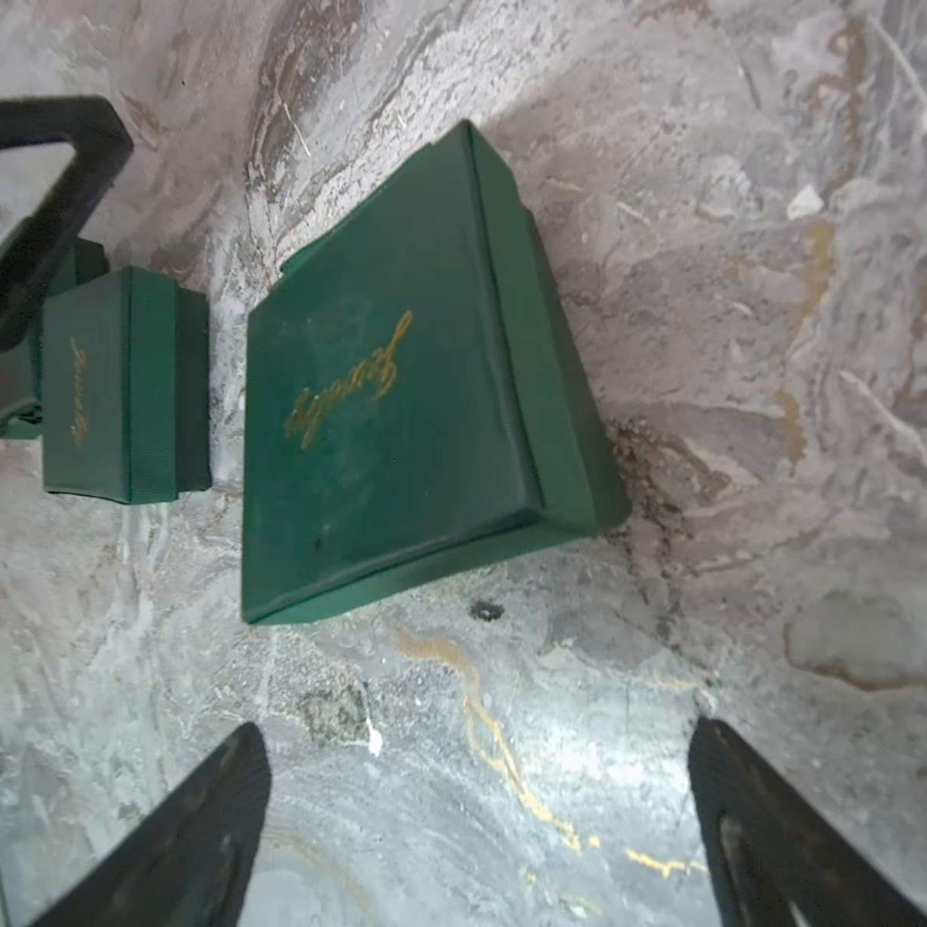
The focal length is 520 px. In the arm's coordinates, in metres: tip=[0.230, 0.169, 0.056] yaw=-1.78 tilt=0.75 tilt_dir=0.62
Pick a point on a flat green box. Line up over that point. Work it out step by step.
Flat green box: at (401, 385)
Where the gripper would land: (593, 670)
Error right in the image: about -0.024 m
Error up in the image: about 0.065 m
Image right, in the arm's axes = (cos(yaw), sin(yaw)) = (cos(-1.78), sin(-1.78)) = (-0.208, -0.978)
Image up, in the arm's axes = (-sin(yaw), cos(yaw)) = (0.978, -0.208)
Move = error right * image right + error up * image up = -0.024 * (-0.208, -0.978) + 0.065 * (0.978, -0.208) = (0.069, 0.010) m
New position = tip + move = (0.230, 0.169) + (0.069, 0.010) = (0.299, 0.179) m
Distance to move = sqrt(0.069^2 + 0.010^2) = 0.070 m
Lined up already (within 0.02 m)? 0.070 >= 0.02, so no
